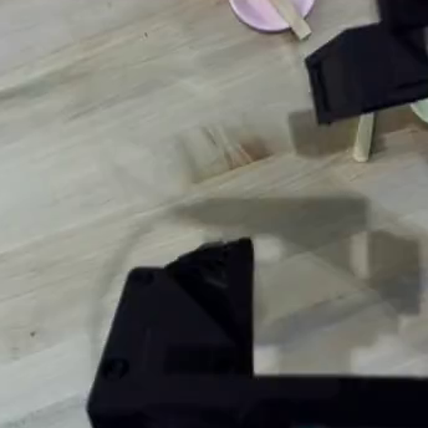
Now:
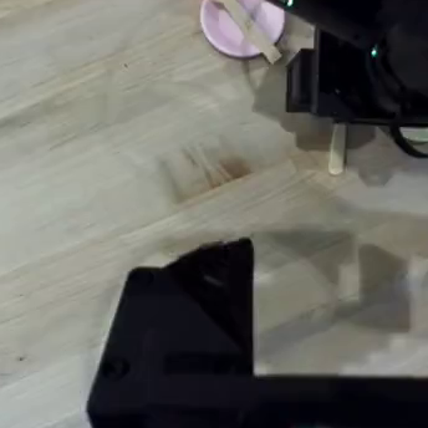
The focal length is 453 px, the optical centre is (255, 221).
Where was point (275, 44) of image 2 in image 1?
[305, 18]
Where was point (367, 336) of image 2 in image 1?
[383, 329]
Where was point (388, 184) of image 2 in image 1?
[416, 174]
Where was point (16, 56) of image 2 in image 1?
[33, 20]
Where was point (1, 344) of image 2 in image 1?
[14, 317]
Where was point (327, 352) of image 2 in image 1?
[341, 343]
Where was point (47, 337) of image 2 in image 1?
[60, 313]
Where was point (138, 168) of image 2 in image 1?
[156, 145]
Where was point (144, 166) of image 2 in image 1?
[163, 143]
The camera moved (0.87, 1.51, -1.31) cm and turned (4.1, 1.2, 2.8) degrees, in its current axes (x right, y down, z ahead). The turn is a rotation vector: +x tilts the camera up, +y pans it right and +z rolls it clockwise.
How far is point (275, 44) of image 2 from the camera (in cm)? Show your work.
Same point in image 1: (305, 18)
Lens distortion: small
Without the rotation = (305, 18) rotated by (-4.1, -1.2, -2.8) degrees = (285, 54)
Parallax in x = 285 - 275 = 10 px
Pixels from centre = 285 - 255 = 30 px
Depth = (focal length * move right - pixels from centre * move ahead) / parallax = (453 * 0.87 - 30 * (-1.31)) / 10 = (394.11 - (-39.3)) / 10 = 433.41 / 10 = 43.3 cm
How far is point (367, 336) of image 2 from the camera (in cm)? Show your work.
Same point in image 1: (383, 329)
Lens distortion: small
Without the rotation = (383, 329) rotated by (-4.1, -1.2, -2.8) degrees = (381, 357)
Parallax in y = 357 - 336 = 21 px
Pixels from centre = 357 - 221 = 136 px
Depth = (focal length * move down - pixels from centre * move ahead) / parallax = (453 * 1.51 - 136 * (-1.31)) / 21 = (684.03 - (-178.16)) / 21 = 862.19 / 21 = 41.1 cm
